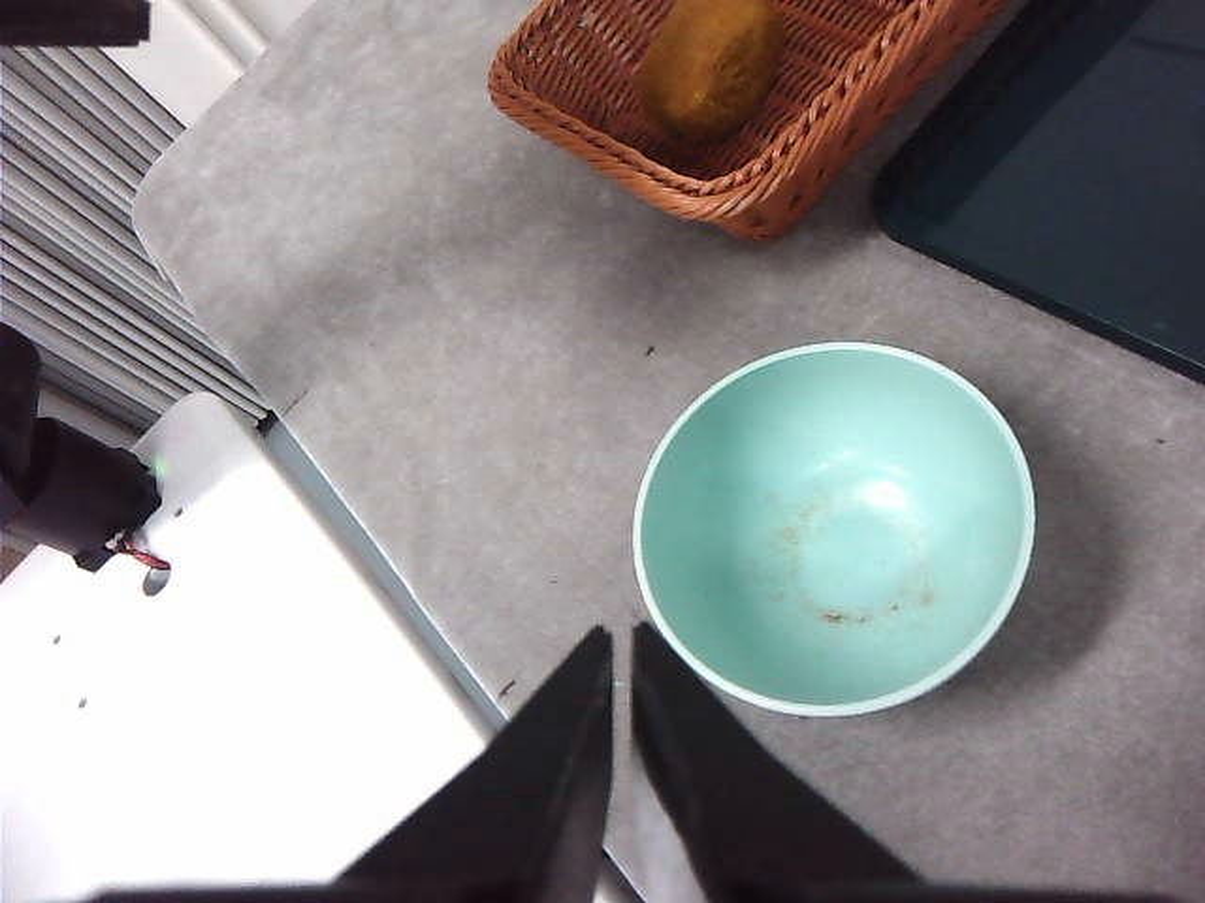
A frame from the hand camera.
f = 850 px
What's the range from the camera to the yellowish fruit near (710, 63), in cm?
Roughly 37 centimetres
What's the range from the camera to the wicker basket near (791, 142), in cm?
Roughly 32 centimetres
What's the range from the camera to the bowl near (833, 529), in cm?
Roughly 31 centimetres
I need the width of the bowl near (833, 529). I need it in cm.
Roughly 12 centimetres
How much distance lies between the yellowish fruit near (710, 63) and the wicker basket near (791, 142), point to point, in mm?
Roughly 77 millimetres
